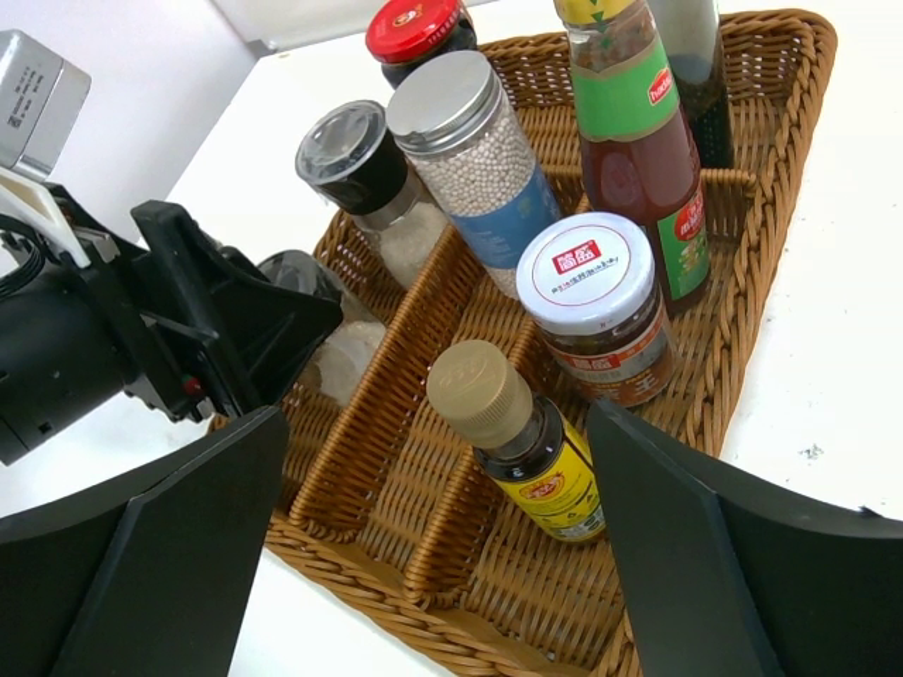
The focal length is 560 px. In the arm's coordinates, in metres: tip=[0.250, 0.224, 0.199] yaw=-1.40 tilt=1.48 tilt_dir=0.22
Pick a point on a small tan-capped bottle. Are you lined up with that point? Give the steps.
Small tan-capped bottle: at (531, 452)
Where the gripper would land if lowered vertically: (544, 508)
Gap right in the picture ≈ 0.007 m (measured in the arm's xy plane; from this camera angle, the point appears left of the landing spot)
Gap up in the picture ≈ 0.010 m
Picture right, in the arm's axes = (cos(yaw), sin(yaw)) = (cos(-1.40), sin(-1.40)) = (0.170, -0.985)
Picture up, in the arm's axes = (-sin(yaw), cos(yaw)) = (0.985, 0.170)
Move = gap right × picture right + gap up × picture up = 0.007 × (0.170, -0.985) + 0.010 × (0.985, 0.170) = (0.011, -0.005) m
New position = tip + move = (0.250, 0.224) + (0.011, -0.005) = (0.261, 0.219) m
Length of the move = √(0.011² + (-0.005)²) = 0.012 m
Lined up (within 0.02 m)? 0.012 < 0.02, so yes
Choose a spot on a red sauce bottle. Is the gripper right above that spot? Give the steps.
Red sauce bottle: at (641, 158)
Where the gripper would land if lowered vertically: (544, 508)
Gap right in the picture ≈ 0.070 m
Gap up in the picture ≈ 0.127 m
Picture right, in the arm's axes = (cos(yaw), sin(yaw)) = (cos(-1.40), sin(-1.40)) = (0.170, -0.985)
Picture up, in the arm's axes = (-sin(yaw), cos(yaw)) = (0.985, 0.170)
Move = gap right × picture right + gap up × picture up = 0.070 × (0.170, -0.985) + 0.127 × (0.985, 0.170) = (0.137, -0.047) m
New position = tip + move = (0.250, 0.224) + (0.137, -0.047) = (0.387, 0.177) m
Length of the move = √(0.137² + (-0.047)²) = 0.145 m
Lined up (within 0.02 m)? 0.145 ≥ 0.02, so no
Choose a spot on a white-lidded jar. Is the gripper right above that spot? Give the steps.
White-lidded jar: at (587, 288)
Where the gripper would land if lowered vertically: (544, 508)
Gap right in the picture ≈ 0.034 m
Gap up in the picture ≈ 0.085 m
Picture right, in the arm's axes = (cos(yaw), sin(yaw)) = (cos(-1.40), sin(-1.40)) = (0.170, -0.985)
Picture up, in the arm's axes = (-sin(yaw), cos(yaw)) = (0.985, 0.170)
Move = gap right × picture right + gap up × picture up = 0.034 × (0.170, -0.985) + 0.085 × (0.985, 0.170) = (0.090, -0.019) m
New position = tip + move = (0.250, 0.224) + (0.090, -0.019) = (0.340, 0.205) m
Length of the move = √(0.090² + (-0.019)²) = 0.092 m
Lined up (within 0.02 m)? 0.092 ≥ 0.02, so no
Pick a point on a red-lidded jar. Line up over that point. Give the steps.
Red-lidded jar: at (412, 31)
Where the gripper would land if lowered vertically: (544, 508)
Gap right in the picture ≈ -0.032 m
Gap up in the picture ≈ 0.279 m
Picture right, in the arm's axes = (cos(yaw), sin(yaw)) = (cos(-1.40), sin(-1.40)) = (0.170, -0.985)
Picture up, in the arm's axes = (-sin(yaw), cos(yaw)) = (0.985, 0.170)
Move = gap right × picture right + gap up × picture up = -0.032 × (0.170, -0.985) + 0.279 × (0.985, 0.170) = (0.269, 0.079) m
New position = tip + move = (0.250, 0.224) + (0.269, 0.079) = (0.519, 0.303) m
Length of the move = √(0.269² + 0.079²) = 0.280 m
Lined up to begin with (within 0.02 m)? 0.280 ≥ 0.02, so no
